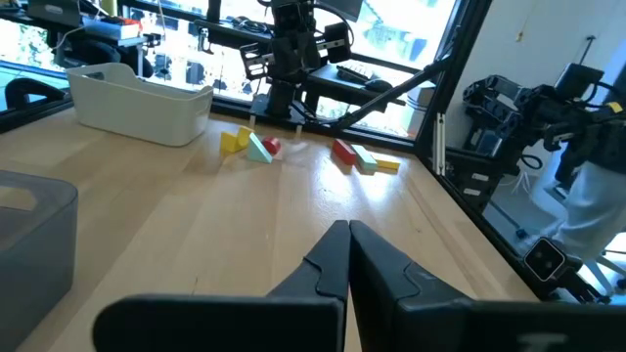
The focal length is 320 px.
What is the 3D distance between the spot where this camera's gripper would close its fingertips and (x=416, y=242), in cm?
36.6

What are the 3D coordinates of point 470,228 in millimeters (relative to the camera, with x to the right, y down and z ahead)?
(257, 82, 522)

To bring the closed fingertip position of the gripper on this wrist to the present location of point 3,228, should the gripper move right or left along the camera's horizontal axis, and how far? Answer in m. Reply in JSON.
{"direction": "left", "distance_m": 0.203}

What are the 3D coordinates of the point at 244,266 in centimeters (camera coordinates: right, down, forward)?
(-7.4, 9.0, 32.5)

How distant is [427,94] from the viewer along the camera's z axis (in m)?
0.795

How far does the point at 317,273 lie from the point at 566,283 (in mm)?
470

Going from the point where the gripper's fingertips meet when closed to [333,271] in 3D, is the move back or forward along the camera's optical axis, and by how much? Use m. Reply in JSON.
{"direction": "back", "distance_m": 0.042}

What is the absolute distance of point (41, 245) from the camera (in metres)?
0.198

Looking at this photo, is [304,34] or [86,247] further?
[304,34]

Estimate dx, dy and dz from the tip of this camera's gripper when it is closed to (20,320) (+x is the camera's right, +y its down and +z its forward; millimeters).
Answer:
(-197, 70, 88)

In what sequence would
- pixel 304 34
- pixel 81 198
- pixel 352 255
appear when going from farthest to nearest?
1. pixel 304 34
2. pixel 81 198
3. pixel 352 255

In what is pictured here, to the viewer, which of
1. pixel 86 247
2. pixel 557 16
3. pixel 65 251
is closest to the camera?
pixel 65 251

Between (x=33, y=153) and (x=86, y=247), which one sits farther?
(x=33, y=153)

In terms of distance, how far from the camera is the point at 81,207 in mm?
344

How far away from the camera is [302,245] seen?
378mm

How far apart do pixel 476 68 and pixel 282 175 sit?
11.325 feet

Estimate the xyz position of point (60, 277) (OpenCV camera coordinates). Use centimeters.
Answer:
(-18.4, 7.1, 22.5)

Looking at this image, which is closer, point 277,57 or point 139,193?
point 139,193

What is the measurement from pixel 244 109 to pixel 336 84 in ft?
1.605

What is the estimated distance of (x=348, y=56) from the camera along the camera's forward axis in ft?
1.871

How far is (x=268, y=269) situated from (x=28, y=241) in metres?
0.197

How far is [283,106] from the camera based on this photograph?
2.399 ft

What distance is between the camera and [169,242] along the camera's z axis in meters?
0.330

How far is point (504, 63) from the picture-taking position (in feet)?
10.601

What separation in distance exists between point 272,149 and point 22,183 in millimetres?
398

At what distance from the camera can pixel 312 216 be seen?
1.445 ft

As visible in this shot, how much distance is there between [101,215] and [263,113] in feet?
1.473
